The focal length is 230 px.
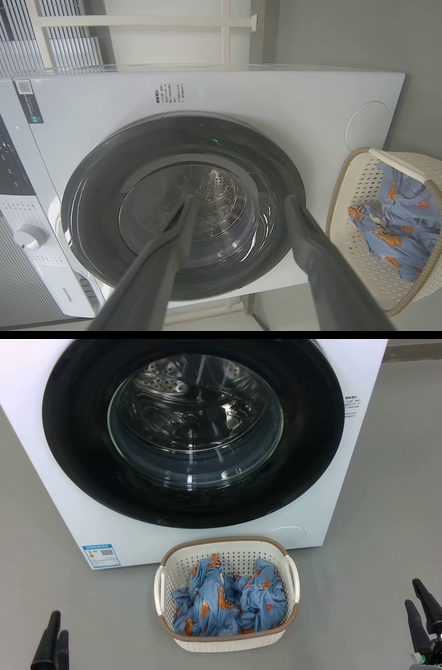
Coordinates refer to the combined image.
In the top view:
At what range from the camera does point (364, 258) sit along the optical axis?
19.04 inches

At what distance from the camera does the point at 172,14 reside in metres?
1.044

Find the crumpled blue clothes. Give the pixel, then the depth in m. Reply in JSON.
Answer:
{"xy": [405, 221], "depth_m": 0.354}

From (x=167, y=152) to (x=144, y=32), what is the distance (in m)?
0.946

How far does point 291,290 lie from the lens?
3.479ft

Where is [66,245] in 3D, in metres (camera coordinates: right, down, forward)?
(-0.312, 0.162, 0.461)

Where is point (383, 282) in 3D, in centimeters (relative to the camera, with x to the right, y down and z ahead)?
(33.3, 24.1, 43.3)

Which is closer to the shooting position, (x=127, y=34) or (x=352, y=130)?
(x=352, y=130)

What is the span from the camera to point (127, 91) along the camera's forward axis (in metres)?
0.356

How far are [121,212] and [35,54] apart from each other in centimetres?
85.7

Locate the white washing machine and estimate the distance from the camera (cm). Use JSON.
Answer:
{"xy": [262, 105], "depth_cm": 39.6}

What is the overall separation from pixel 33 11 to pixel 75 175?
845 millimetres

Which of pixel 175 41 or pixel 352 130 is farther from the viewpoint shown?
pixel 175 41

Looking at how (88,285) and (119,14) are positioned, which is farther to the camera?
(119,14)

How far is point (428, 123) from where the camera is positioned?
0.391 m

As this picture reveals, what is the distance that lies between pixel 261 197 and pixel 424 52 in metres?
0.415

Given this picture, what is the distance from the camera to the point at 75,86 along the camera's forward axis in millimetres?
340

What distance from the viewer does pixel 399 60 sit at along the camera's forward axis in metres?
0.439

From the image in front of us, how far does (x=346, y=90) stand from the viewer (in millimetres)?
407
